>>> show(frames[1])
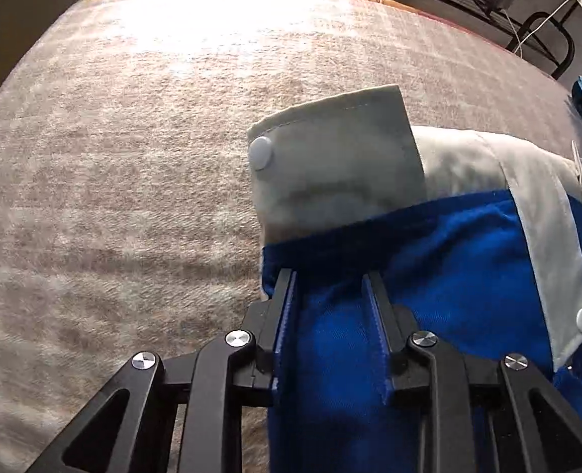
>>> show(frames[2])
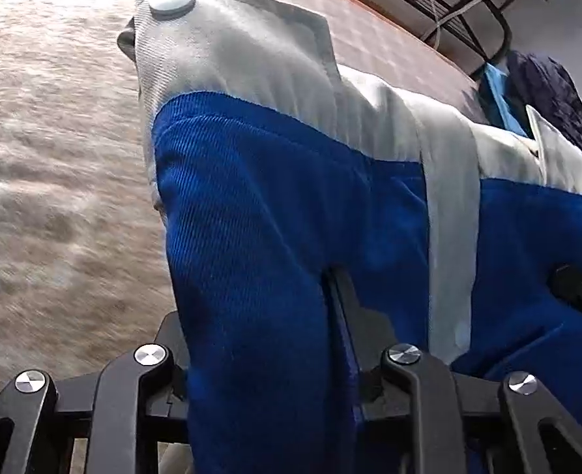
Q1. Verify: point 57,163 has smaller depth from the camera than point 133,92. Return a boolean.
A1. true

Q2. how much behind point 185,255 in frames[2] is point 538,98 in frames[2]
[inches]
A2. 14.1

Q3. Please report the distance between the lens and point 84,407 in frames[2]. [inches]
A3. 2.7

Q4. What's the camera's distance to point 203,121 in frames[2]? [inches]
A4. 3.7

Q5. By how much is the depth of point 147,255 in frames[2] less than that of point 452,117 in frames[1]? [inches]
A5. 1.2

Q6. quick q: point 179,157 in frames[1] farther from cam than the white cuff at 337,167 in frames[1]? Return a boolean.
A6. true

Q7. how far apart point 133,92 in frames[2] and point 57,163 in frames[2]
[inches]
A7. 2.8

